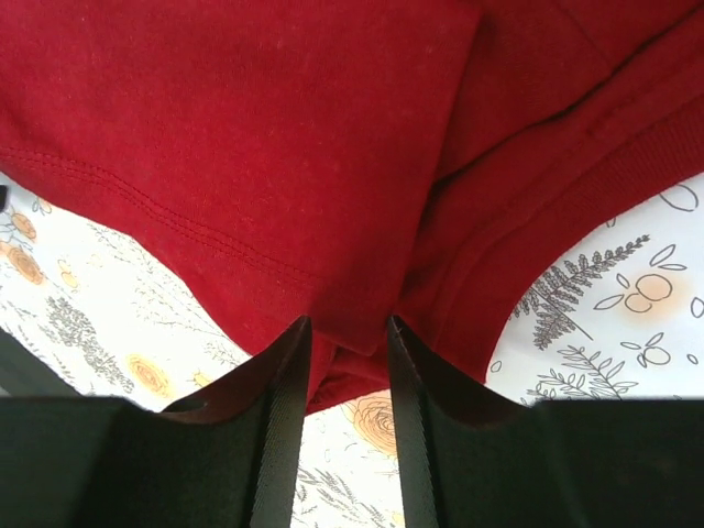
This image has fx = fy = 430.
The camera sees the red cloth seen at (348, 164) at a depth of 123 mm.
